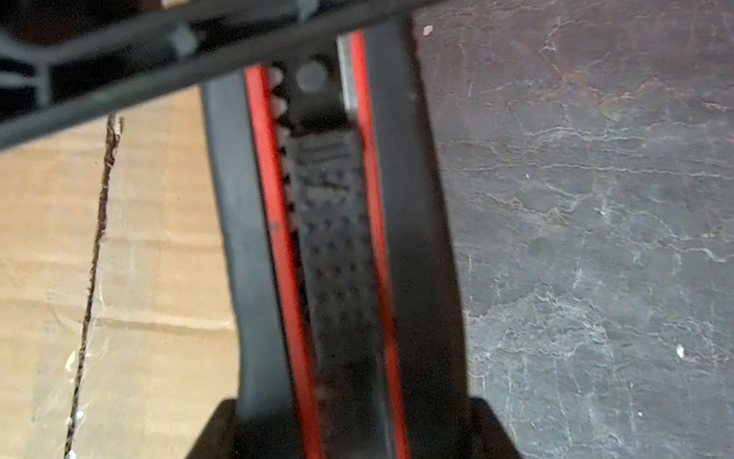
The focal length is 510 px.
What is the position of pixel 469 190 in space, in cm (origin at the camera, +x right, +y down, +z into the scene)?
(6.4, -2.6, 33.3)

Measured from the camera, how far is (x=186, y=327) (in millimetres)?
184

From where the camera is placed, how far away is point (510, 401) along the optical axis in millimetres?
328

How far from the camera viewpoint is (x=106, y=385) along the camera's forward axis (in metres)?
0.19

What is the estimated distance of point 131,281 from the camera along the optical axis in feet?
0.61

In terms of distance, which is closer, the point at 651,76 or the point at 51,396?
the point at 51,396

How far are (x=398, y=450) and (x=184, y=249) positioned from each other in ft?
0.42

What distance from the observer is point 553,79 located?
326 millimetres

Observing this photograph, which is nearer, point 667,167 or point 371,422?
point 371,422

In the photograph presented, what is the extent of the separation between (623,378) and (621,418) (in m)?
0.02

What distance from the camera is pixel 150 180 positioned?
186mm

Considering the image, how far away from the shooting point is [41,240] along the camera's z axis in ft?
0.63

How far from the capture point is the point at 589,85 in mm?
323

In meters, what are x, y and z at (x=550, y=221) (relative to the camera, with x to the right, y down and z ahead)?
(0.111, -0.007, 0.326)

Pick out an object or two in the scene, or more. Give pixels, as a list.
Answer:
- red-and-black knife [332, 264]

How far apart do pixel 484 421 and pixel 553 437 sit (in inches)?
10.70

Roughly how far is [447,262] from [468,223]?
262 mm

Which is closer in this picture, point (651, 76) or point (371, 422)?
point (371, 422)
